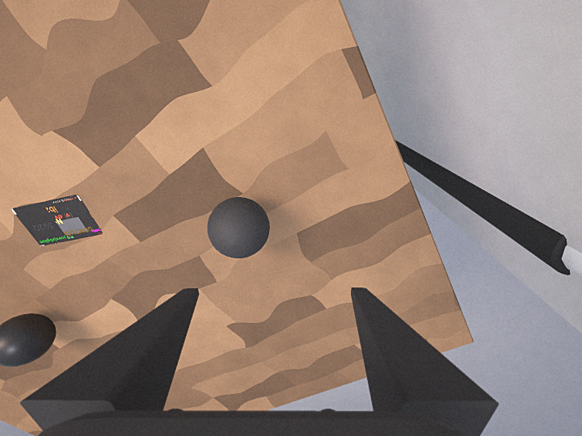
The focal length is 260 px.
Measure the ball near [238, 228] to the card near [57, 220], straight line. Give it in centimeters. Leave out the unit.
Answer:
24
farther from camera: the ball near [238, 228] or the card near [57, 220]?
Answer:
card
What's the distance from my viewpoint to the point at [361, 2]? Give it in centimeters. Leave out the unit.
Answer:
52
How far from the point at [246, 85] is the point at [337, 94]? Give it in centimeters. Leave out the unit.
Answer:
9
How far into the scene is the point at [338, 292], counting from the camera? Give it in centimeters. Leave out the unit.
Answer:
37
